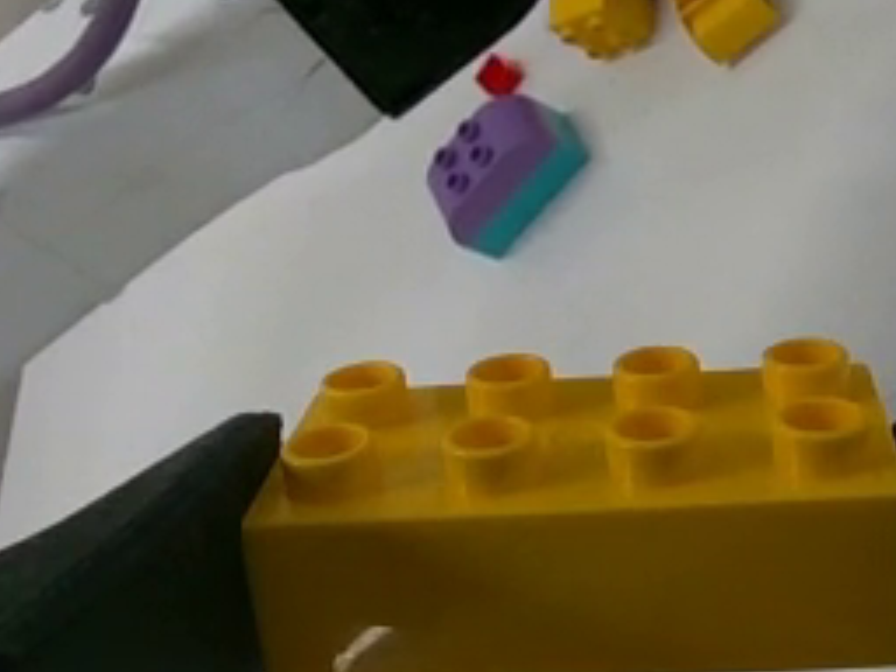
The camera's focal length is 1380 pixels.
To slide the purple lego @ (516, 152) until it touches the studded yellow brick @ (663, 516), which way, left or right, must the purple lego @ (516, 152) be pushed as seen in the image?
Right.
To spot the studded yellow brick @ (663, 516) near the end of an edge-to-edge sweep of the photo, should the sweep begin at the left or right edge?
Left.
If detections are sorted by top-left-origin y in descending order, which comes first, the studded yellow brick @ (663, 516) or the purple lego @ (516, 152)?
The studded yellow brick.
If the purple lego @ (516, 152) and the studded yellow brick @ (663, 516) were towed in a line straight toward the camera, would the studded yellow brick @ (663, 516) be in front?
Yes.
For an observer way out past the purple lego @ (516, 152) and the studded yellow brick @ (663, 516), facing the camera, which would be the background object, the purple lego @ (516, 152) or the studded yellow brick @ (663, 516)?
The studded yellow brick.
